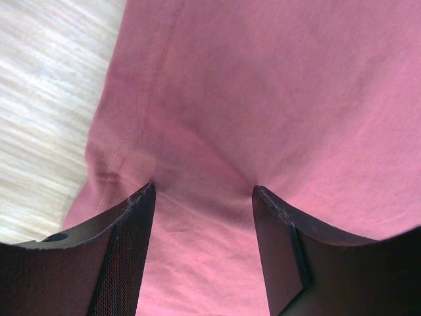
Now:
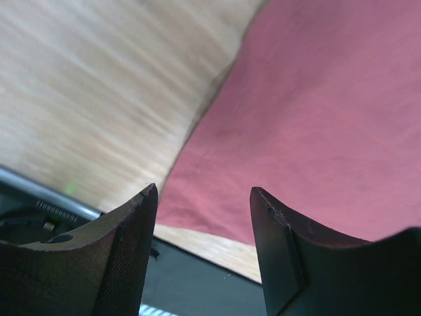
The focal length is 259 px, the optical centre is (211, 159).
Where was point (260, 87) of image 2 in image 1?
hidden
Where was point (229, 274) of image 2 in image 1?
out of view
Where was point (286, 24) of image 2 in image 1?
[137, 172]
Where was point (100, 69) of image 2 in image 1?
out of view
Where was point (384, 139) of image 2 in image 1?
hidden
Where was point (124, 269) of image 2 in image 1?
on the gripper
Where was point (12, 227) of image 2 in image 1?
moved
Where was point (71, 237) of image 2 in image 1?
on the gripper
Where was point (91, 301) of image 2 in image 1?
on the gripper
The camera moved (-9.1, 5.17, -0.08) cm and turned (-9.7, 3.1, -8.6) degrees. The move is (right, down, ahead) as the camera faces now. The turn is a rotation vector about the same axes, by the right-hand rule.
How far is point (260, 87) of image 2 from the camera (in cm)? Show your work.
Match in image 1: hidden, so can't triangulate
Depth by eye ≈ 16.4 cm
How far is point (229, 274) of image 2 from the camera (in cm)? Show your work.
Match in image 1: out of view, so can't triangulate
Depth by eye ≈ 28.5 cm
